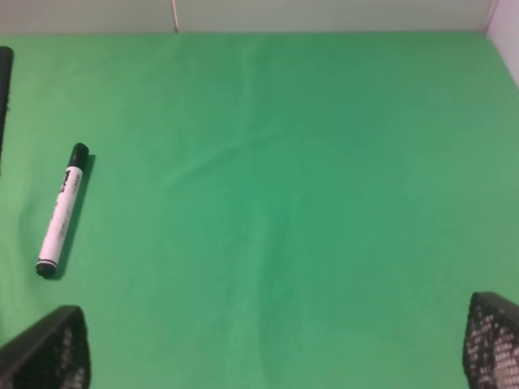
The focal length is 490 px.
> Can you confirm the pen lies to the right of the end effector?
Nope
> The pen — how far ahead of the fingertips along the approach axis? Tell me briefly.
Close to 11.7 in.
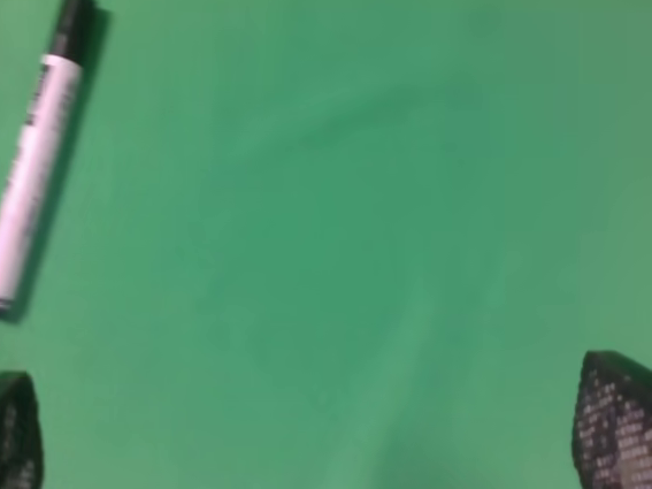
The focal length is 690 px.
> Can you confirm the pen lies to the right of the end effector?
Nope
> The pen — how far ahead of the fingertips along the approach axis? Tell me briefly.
Close to 7.4 in.
